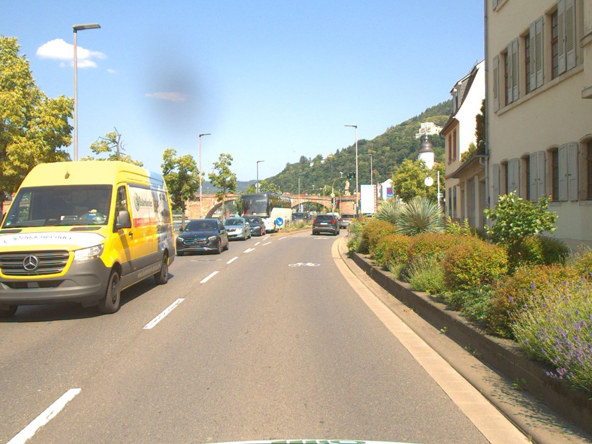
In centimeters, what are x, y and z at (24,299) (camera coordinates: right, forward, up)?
(-417, 914, -114)

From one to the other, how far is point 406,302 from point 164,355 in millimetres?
4749

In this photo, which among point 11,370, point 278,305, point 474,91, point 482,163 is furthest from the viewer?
point 474,91

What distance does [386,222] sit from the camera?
19071mm

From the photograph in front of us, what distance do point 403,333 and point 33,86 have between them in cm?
2050

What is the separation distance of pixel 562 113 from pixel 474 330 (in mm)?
11980

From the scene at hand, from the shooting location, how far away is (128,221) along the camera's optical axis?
34.0 feet

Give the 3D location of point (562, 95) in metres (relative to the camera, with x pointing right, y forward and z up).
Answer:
(7.31, 16.46, 3.31)

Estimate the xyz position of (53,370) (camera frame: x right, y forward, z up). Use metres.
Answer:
(-2.54, 6.23, -1.48)

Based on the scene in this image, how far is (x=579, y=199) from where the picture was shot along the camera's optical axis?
50.9 feet

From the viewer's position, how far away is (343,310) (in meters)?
9.80

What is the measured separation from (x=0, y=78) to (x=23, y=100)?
1.16 meters

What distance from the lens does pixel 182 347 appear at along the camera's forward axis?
7101mm

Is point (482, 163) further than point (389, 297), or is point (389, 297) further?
point (482, 163)

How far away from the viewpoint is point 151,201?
1316cm

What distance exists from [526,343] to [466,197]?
2861 centimetres

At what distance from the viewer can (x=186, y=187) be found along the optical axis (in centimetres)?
4578

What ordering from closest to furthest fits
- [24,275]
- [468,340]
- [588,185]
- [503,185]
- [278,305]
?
[468,340] → [24,275] → [278,305] → [588,185] → [503,185]

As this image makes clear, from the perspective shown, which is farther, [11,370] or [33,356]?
[33,356]

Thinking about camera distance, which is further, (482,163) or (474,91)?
(474,91)

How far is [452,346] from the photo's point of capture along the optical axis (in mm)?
6819

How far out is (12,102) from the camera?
20.5 m

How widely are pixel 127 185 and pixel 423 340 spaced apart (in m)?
6.52
